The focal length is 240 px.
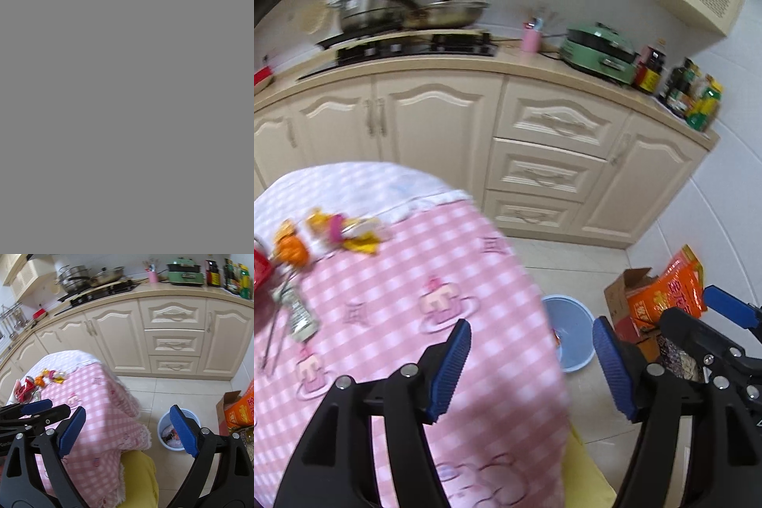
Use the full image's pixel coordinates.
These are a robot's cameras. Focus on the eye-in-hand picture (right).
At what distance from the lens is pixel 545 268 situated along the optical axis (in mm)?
1110

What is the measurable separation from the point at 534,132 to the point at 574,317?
2.073 ft

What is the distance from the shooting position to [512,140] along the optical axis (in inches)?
28.43

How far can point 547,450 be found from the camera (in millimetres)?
144

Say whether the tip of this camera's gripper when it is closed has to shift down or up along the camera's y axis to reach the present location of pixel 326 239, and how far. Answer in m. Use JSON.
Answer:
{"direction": "up", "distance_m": 0.056}

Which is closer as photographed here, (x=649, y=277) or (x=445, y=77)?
(x=445, y=77)

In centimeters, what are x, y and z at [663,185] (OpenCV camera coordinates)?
(65.1, -30.0, 84.0)

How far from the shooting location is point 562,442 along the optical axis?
14.9 cm

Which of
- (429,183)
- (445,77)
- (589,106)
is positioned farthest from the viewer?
(589,106)

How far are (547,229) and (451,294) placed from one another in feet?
3.076

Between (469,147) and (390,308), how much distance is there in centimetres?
68.1

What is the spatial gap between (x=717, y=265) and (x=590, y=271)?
0.627 metres

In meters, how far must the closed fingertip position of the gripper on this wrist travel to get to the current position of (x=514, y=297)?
0.092

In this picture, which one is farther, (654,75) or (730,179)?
(654,75)

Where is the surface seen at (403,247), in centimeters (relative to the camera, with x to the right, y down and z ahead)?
(-10.8, -0.8, 23.3)

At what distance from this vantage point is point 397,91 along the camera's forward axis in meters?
0.546

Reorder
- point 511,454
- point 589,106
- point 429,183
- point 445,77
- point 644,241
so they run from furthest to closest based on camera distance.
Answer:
point 644,241, point 589,106, point 445,77, point 429,183, point 511,454

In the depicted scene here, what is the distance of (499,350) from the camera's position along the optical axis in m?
0.191

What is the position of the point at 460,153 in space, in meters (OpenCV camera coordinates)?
(-0.166, -0.340, 0.762)

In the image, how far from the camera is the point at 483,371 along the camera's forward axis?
0.586ft

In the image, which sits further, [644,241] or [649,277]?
[644,241]

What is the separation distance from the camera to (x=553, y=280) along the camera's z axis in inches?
42.68

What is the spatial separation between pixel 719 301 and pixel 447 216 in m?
0.281

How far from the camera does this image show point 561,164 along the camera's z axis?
79.7 centimetres

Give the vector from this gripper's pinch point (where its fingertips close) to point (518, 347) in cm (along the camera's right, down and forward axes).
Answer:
(-0.4, 4.1, 6.6)

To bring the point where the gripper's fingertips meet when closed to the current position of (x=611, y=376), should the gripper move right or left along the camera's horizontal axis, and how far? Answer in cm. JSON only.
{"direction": "right", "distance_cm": 3.0}

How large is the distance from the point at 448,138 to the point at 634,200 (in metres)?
0.788
